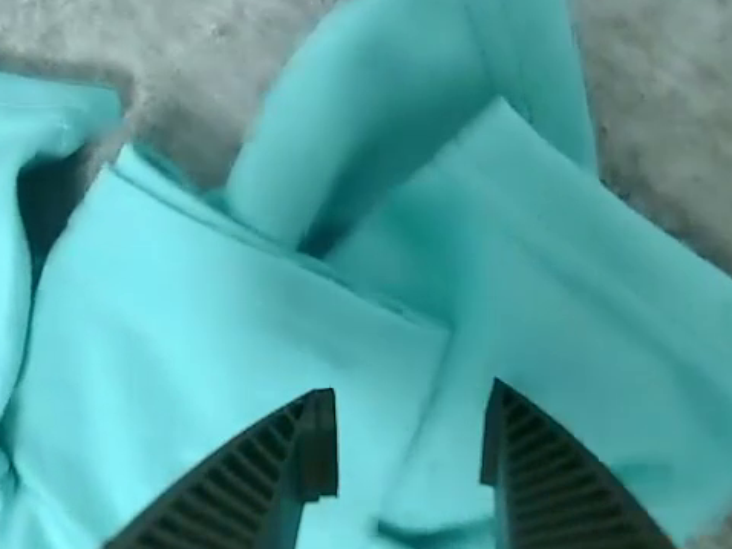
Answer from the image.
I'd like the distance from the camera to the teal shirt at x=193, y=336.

5.7 inches

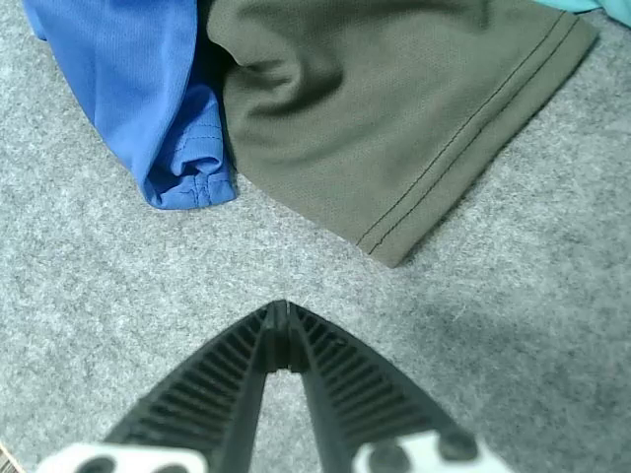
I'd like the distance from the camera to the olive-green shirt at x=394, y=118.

8.0 inches

